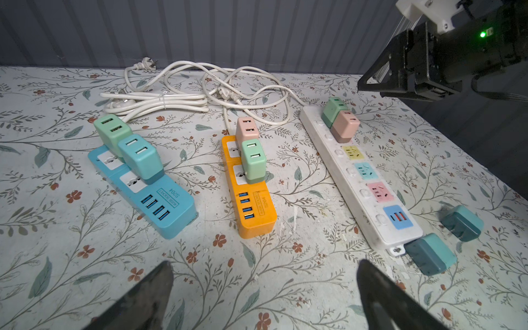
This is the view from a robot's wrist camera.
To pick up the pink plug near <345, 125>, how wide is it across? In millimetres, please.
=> 44
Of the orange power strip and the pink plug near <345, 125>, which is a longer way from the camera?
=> pink plug
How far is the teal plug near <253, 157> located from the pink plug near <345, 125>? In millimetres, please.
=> 198
